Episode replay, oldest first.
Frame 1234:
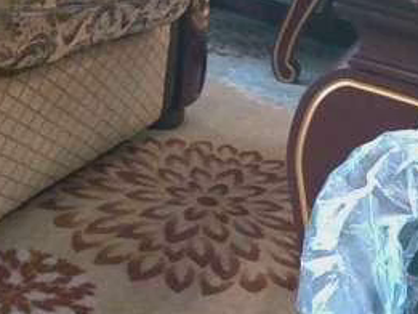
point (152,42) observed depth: 126 cm
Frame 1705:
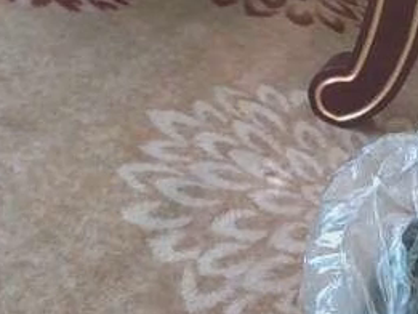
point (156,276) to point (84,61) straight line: 29 cm
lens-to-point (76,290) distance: 46 cm
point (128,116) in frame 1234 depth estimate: 125 cm
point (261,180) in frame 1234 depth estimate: 132 cm
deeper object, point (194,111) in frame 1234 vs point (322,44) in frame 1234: point (322,44) in frame 1234
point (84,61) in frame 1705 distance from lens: 70 cm
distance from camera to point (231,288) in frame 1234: 95 cm
